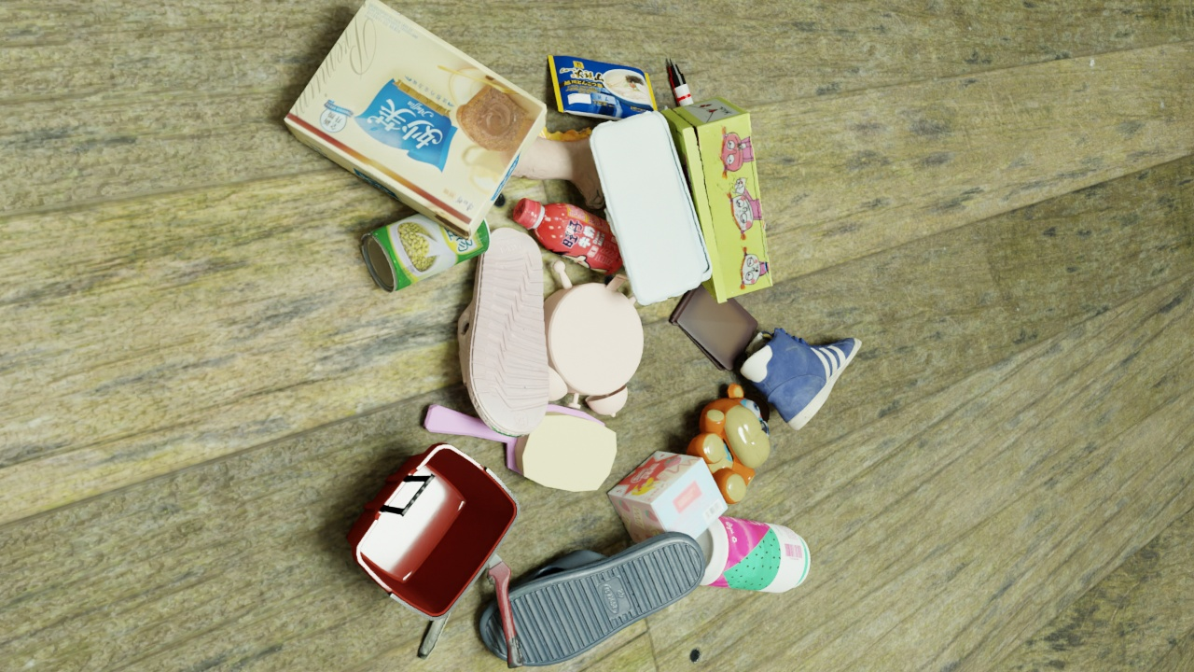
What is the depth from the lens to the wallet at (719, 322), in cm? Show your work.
Opposite edges: (683, 294), (745, 351)
Actual size across the view: about 11.2 cm
Size in pixels = sqrt((745 - 683)^2 + (351 - 294)^2) = 84 px
Focal length: about 860 px
Distance from the camera = focal length * actual size / size in pixels = 860 * 11.2 / 84 = 114.7 cm
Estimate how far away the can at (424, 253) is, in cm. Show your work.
Opposite edges: (368, 271), (487, 223)
Actual size across the view: about 13.4 cm
Size in pixels = sqrt((487 - 368)^2 + (271 - 223)^2) = 128 px
Distance from the camera = focal length * actual size / size in pixels = 860 * 13.4 / 128 = 90.0 cm
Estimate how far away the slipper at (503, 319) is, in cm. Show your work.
Opposite edges: (499, 227), (511, 436)
Actual size across the view: about 23.1 cm
Size in pixels = sqrt((511 - 499)^2 + (436 - 227)^2) = 209 px
Distance from the camera = focal length * actual size / size in pixels = 860 * 23.1 / 209 = 95.1 cm
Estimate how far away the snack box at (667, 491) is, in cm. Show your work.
Opposite edges: (609, 499), (724, 499)
Actual size across the view: about 14.0 cm
Size in pixels = 724 - 609 = 115 px
Distance from the camera = focal length * actual size / size in pixels = 860 * 14.0 / 115 = 104.7 cm
